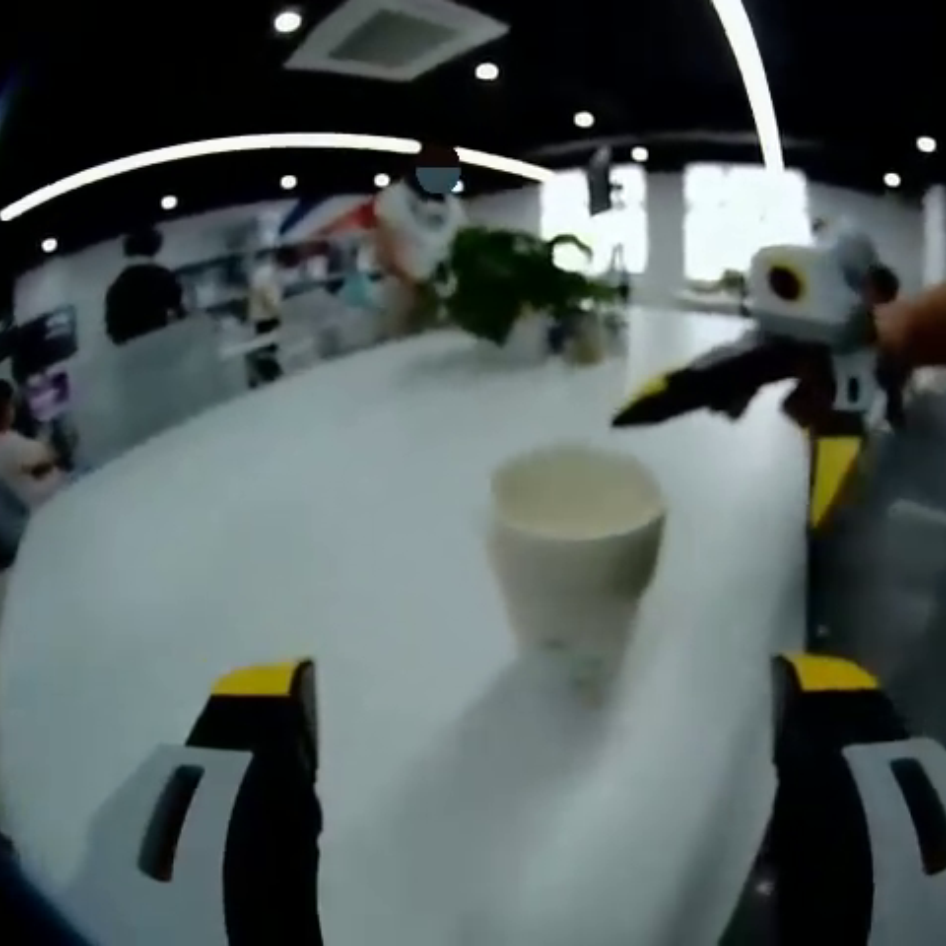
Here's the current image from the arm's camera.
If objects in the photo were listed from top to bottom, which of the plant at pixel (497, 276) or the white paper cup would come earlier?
the plant
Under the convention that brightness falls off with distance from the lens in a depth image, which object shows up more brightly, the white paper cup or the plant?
the white paper cup
